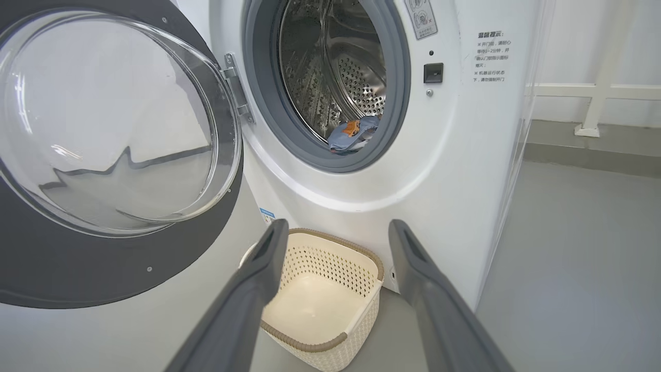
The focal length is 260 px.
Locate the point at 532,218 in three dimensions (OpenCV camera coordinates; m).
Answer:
(0.557, 0.090, 0.673)

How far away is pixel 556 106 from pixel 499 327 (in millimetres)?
858

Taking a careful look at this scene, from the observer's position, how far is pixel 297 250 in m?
0.622

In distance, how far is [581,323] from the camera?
42.8 centimetres

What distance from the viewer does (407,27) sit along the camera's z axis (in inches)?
11.20

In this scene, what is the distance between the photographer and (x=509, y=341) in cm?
43.1

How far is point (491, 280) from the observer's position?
537mm

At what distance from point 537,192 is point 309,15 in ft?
2.734

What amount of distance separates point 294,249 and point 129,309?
0.479 meters

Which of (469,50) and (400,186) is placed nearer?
(469,50)

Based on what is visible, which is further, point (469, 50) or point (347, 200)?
point (347, 200)

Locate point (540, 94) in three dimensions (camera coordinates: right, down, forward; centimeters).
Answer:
(73.2, -31.3, 84.1)

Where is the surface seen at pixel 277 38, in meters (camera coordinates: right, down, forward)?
(-0.097, -0.275, 0.468)

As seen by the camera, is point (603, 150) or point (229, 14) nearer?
point (229, 14)

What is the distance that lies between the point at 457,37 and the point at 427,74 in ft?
0.158

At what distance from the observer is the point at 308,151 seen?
509 millimetres

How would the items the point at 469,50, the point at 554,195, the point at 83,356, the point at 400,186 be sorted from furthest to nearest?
the point at 554,195
the point at 83,356
the point at 400,186
the point at 469,50

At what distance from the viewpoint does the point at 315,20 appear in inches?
23.82

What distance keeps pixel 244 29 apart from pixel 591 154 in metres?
1.051

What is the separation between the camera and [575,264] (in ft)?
1.754

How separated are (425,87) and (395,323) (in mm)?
441

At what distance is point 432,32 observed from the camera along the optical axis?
10.70 inches

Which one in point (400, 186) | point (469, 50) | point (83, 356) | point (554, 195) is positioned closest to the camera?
point (469, 50)
